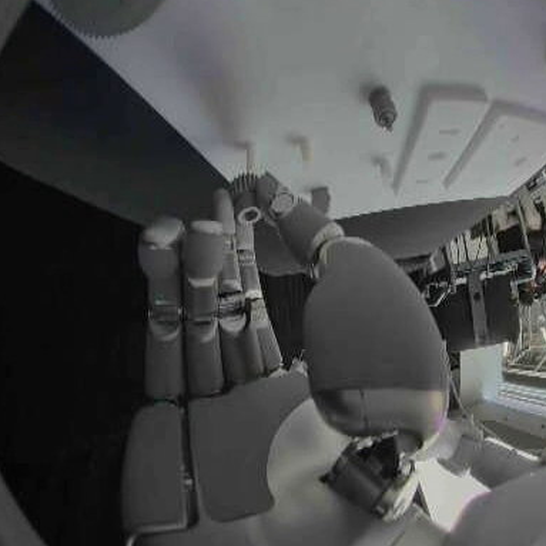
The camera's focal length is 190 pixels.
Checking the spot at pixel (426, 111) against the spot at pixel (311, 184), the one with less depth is the spot at pixel (426, 111).
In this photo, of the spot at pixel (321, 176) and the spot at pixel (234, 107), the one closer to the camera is the spot at pixel (234, 107).
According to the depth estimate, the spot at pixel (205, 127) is 109 millimetres from the camera.
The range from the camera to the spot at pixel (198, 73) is 74 millimetres.
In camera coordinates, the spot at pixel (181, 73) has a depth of 72 millimetres.
